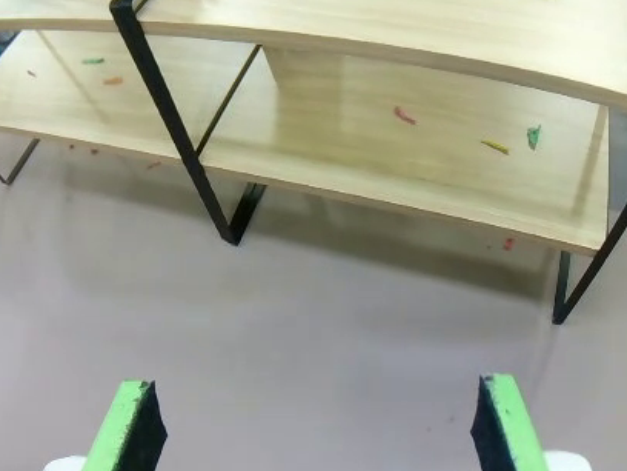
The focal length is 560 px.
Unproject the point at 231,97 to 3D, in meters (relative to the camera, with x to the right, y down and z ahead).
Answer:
(-0.090, -0.150, 0.591)

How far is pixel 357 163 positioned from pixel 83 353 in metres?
0.403

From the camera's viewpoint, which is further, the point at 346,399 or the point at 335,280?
the point at 335,280

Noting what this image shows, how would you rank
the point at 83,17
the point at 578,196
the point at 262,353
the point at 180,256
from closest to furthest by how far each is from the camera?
the point at 83,17
the point at 578,196
the point at 262,353
the point at 180,256

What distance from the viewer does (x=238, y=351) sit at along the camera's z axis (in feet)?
2.019

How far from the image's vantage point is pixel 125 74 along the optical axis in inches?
25.15

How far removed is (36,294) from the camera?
68.4 cm

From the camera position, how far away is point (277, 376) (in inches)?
23.43

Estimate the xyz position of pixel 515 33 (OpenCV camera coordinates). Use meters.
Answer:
(0.136, -0.136, 0.340)

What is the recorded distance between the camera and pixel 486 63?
33.1cm

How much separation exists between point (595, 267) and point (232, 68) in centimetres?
44.2

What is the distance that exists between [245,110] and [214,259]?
19.7 centimetres

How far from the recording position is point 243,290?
65.2 cm

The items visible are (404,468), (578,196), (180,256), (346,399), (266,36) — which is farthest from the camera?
(180,256)

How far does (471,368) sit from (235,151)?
33.7 cm

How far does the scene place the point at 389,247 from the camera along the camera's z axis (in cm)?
65.8

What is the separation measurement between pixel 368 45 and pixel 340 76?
24.0 centimetres

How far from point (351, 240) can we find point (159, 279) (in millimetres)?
243

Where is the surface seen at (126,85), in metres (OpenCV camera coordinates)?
(-0.225, -0.181, 0.628)

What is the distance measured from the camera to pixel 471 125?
53.1cm

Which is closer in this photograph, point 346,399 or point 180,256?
point 346,399

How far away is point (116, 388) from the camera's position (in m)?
0.607

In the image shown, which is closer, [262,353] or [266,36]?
[266,36]
